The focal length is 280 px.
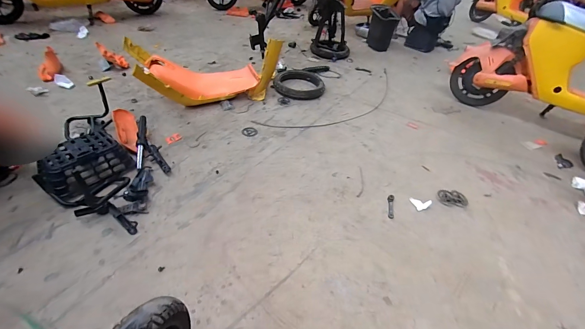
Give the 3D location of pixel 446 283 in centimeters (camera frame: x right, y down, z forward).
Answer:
(54.9, 42.5, 98.4)

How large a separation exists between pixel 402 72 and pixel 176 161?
197.7cm

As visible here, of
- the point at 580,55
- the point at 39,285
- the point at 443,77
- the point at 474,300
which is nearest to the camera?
the point at 39,285

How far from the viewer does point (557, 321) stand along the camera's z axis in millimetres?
913

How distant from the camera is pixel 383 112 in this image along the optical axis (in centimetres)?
185.1

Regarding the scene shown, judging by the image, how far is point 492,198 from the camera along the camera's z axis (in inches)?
52.81

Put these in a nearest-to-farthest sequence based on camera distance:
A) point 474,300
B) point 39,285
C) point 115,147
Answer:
1. point 39,285
2. point 474,300
3. point 115,147

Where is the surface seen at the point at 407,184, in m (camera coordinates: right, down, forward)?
(0.555, 0.097, 1.326)

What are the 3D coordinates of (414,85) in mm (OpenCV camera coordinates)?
(973, -631, 2204)

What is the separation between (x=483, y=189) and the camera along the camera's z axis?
1379 mm

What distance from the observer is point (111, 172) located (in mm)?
1161

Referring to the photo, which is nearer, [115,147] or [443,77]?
[115,147]

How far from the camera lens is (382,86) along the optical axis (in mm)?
2109

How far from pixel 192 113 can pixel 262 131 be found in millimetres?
469

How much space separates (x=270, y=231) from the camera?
1.068 meters

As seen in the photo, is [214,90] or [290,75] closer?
[214,90]

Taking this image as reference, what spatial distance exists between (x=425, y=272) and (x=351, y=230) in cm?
29.9

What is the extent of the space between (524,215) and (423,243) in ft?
1.877

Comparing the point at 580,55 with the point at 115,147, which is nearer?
the point at 115,147

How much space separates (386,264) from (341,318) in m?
0.281

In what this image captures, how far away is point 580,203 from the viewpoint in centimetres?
133.9

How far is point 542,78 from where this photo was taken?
1691 millimetres

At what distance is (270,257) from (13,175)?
112.9cm
